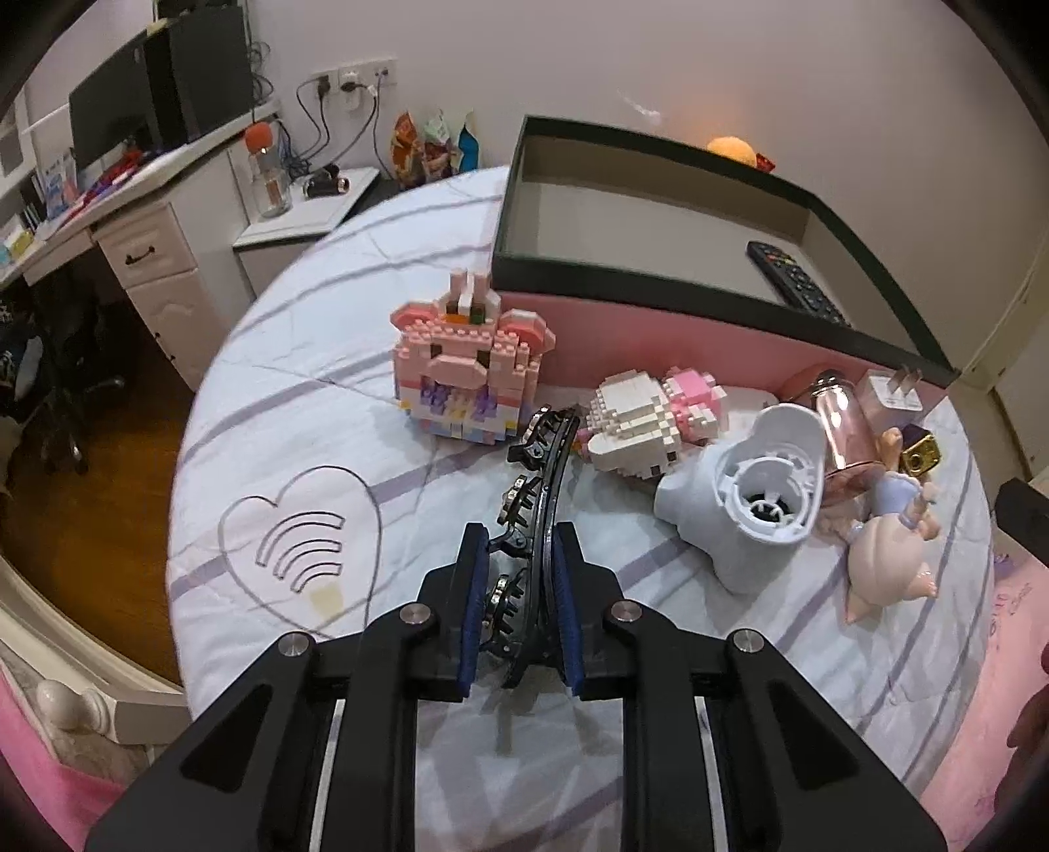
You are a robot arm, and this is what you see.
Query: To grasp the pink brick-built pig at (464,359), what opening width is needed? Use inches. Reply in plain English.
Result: Edge to edge, the pink brick-built pig at (464,359) spans 1.9 in.
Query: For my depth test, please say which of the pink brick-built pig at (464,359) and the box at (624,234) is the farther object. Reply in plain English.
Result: In terms of distance to the camera, between the pink brick-built pig at (464,359) and the box at (624,234) the larger belongs to the box.
